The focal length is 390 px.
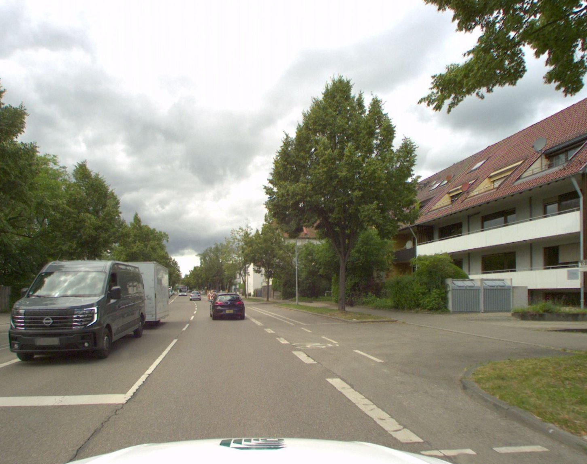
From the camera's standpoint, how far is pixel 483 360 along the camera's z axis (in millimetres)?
7998

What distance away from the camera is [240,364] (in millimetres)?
7796

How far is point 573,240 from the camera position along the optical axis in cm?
2344

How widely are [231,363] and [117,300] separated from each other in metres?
3.91

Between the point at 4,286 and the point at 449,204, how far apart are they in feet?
115

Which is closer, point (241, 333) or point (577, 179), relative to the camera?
point (241, 333)

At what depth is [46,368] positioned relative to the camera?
7.29m

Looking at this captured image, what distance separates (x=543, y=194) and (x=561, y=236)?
3.31 metres

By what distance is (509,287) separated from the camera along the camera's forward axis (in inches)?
810

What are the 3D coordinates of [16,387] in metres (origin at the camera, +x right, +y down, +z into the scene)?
(-4.54, 2.48, 5.67)

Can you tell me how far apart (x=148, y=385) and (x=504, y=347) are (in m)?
8.50

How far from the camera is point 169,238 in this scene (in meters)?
77.3

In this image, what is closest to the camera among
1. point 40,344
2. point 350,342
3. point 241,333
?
point 40,344

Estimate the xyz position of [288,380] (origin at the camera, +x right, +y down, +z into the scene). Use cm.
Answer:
(-10, 250, 646)

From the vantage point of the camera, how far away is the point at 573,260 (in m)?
23.3

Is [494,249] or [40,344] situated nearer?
[40,344]

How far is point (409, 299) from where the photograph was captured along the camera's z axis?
68.9 feet

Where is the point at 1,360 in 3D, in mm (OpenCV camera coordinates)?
(-6902, 2956, 8208)

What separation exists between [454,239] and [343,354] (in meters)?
23.9

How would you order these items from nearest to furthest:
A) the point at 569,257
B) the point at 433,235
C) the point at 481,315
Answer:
1. the point at 481,315
2. the point at 569,257
3. the point at 433,235

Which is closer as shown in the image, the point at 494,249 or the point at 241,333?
the point at 241,333

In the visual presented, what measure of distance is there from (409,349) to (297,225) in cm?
1235

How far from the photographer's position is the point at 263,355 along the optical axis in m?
8.99
